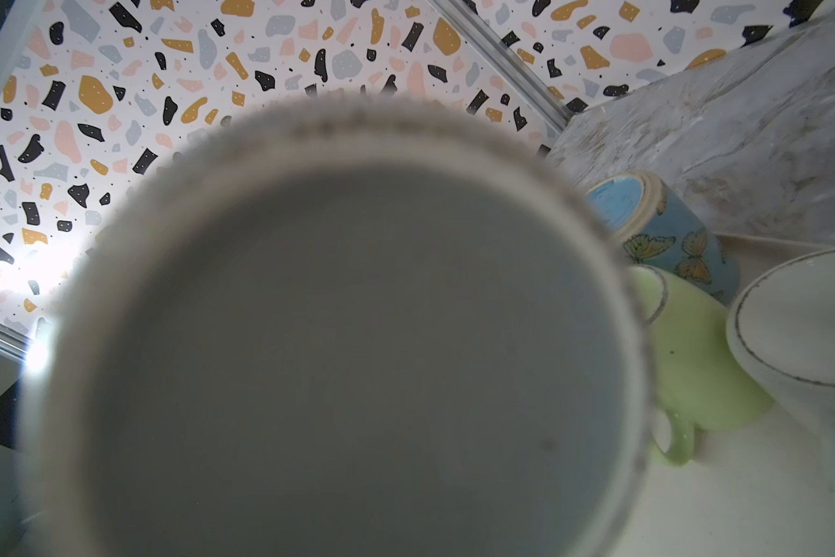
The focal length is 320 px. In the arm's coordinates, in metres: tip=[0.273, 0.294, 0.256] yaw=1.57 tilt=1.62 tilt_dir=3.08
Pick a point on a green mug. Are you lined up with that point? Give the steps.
Green mug: pixel (696, 370)
Where the gripper would land if lowered straight down: below the picture
Gap right in the picture: about 0.088 m
Gap up in the picture: about 0.093 m
Picture right, in the arm's axes = (cos(yaw), sin(yaw)) = (cos(1.57), sin(1.57)) = (0.001, 1.000)
Picture up, in the arm's axes = (-sin(yaw), cos(yaw)) = (-1.000, 0.001)
Move = gap right * picture right + gap up * picture up = 0.088 * (0.001, 1.000) + 0.093 * (-1.000, 0.001) = (-0.093, 0.088) m
Goal = tip + move = (0.273, 0.294) + (-0.093, 0.088) = (0.180, 0.382) m
Distance to move = sqrt((-0.093)^2 + 0.088^2) = 0.128 m
Lined up (within 0.02 m)? 0.128 >= 0.02, so no
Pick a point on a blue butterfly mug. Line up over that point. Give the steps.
Blue butterfly mug: pixel (667, 234)
Where the gripper would land if lowered straight down: below the picture
Gap right in the picture: about 0.147 m
Gap up in the picture: about 0.160 m
Picture right, in the arm's axes = (cos(yaw), sin(yaw)) = (cos(1.57), sin(1.57)) = (0.001, 1.000)
Picture up, in the arm's axes = (-sin(yaw), cos(yaw)) = (-1.000, 0.001)
Move = gap right * picture right + gap up * picture up = 0.147 * (0.001, 1.000) + 0.160 * (-1.000, 0.001) = (-0.160, 0.147) m
Goal = tip + move = (0.273, 0.294) + (-0.160, 0.147) = (0.113, 0.441) m
Distance to move = sqrt((-0.160)^2 + 0.147^2) = 0.217 m
Lined up before moving (within 0.02 m)? 0.217 >= 0.02, so no
